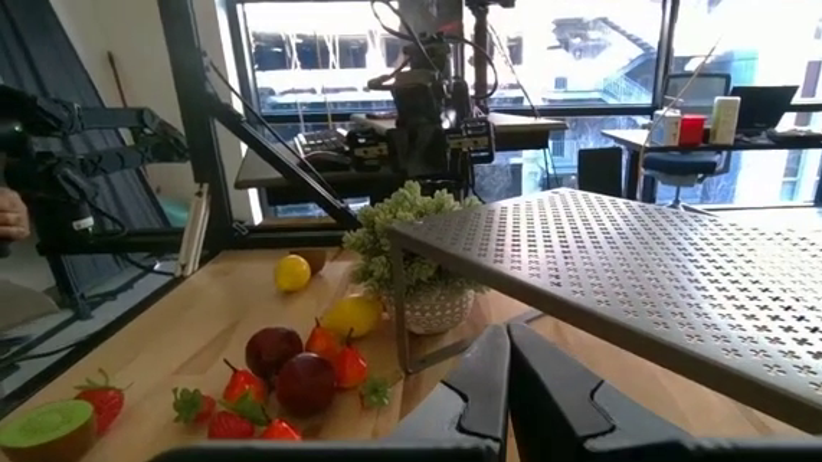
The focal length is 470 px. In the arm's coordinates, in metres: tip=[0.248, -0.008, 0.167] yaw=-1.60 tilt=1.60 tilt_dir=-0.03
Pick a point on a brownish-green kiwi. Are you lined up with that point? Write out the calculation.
Brownish-green kiwi: pixel (48, 436)
Spot straight below the gripper: below the image
Gap right in the image: about -0.290 m
Gap up in the image: about 0.152 m
Image right, in the arm's axes = (cos(yaw), sin(yaw)) = (cos(-1.60), sin(-1.60)) = (-0.029, -1.000)
Image up, in the arm's axes = (-sin(yaw), cos(yaw)) = (1.000, -0.029)
Move = gap right * image right + gap up * image up = -0.290 * (-0.029, -1.000) + 0.152 * (1.000, -0.029) = (0.160, 0.286) m
Goal = tip + move = (0.248, -0.008) + (0.160, 0.286) = (0.408, 0.278) m
Distance to move = sqrt(0.160^2 + 0.286^2) = 0.328 m
Lined up (within 0.02 m)? 0.328 >= 0.02, so no
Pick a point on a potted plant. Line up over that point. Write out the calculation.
Potted plant: pixel (441, 292)
Spot straight below the gripper: below the image
Gap right in the image: about -0.040 m
Gap up in the image: about 0.310 m
Image right, in the arm's axes = (cos(yaw), sin(yaw)) = (cos(-1.60), sin(-1.60)) = (-0.029, -1.000)
Image up, in the arm's axes = (-sin(yaw), cos(yaw)) = (1.000, -0.029)
Move = gap right * image right + gap up * image up = -0.040 * (-0.029, -1.000) + 0.310 * (1.000, -0.029) = (0.311, 0.031) m
Goal = tip + move = (0.248, -0.008) + (0.311, 0.031) = (0.559, 0.023) m
Distance to move = sqrt(0.311^2 + 0.031^2) = 0.313 m
Lined up already (within 0.02 m)? 0.313 >= 0.02, so no
